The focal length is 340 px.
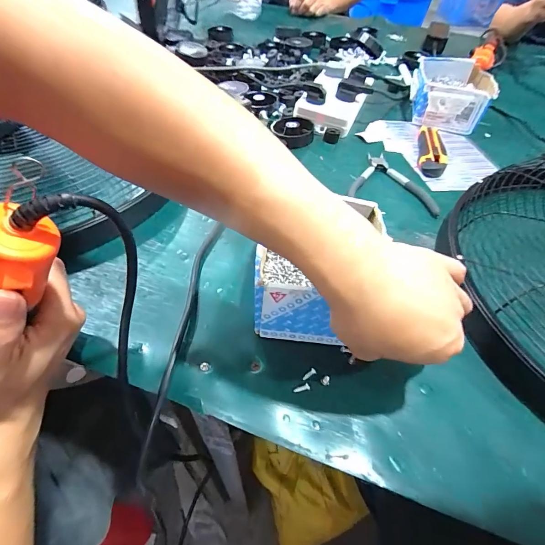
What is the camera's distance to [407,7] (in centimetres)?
177.1

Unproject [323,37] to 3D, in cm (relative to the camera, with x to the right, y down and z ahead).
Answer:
(12.8, -58.5, 84.4)

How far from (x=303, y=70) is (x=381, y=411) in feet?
2.095

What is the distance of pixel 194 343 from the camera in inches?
11.79

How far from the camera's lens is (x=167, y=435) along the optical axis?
1.536 ft

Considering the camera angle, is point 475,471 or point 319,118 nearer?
point 475,471

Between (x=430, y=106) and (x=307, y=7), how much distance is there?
0.643m

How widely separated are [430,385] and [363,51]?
2.508 feet

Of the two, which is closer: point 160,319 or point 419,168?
point 160,319

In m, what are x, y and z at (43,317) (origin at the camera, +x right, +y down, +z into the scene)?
(-0.160, 0.031, 0.237)

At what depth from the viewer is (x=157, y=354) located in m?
0.297

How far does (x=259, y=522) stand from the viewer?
808 millimetres

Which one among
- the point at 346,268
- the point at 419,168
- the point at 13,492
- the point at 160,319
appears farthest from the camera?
the point at 419,168

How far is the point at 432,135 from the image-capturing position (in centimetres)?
55.1

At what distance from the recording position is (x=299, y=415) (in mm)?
268

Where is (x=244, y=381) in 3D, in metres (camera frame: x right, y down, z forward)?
(-0.023, 0.091, 0.282)

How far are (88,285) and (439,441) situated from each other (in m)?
0.349

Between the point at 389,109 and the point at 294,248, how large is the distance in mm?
587

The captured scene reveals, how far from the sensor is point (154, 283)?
0.352 metres

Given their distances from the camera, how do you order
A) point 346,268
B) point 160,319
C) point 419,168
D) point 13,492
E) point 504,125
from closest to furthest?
point 346,268 → point 13,492 → point 160,319 → point 419,168 → point 504,125

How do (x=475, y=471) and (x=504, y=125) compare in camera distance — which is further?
(x=504, y=125)

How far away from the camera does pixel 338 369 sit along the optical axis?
295 millimetres

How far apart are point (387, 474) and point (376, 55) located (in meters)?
0.838
